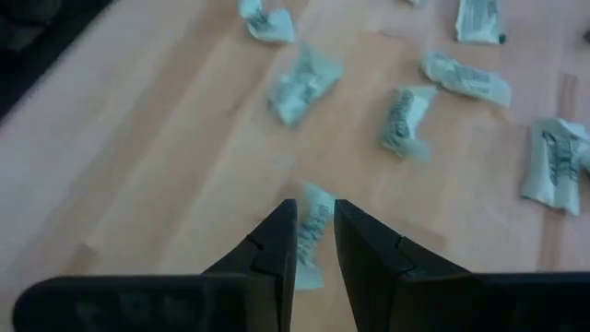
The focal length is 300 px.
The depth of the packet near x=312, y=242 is 14.9 centimeters.
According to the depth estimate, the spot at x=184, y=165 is 17.4 centimeters from the camera.
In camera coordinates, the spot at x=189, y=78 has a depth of 19.9 centimeters.
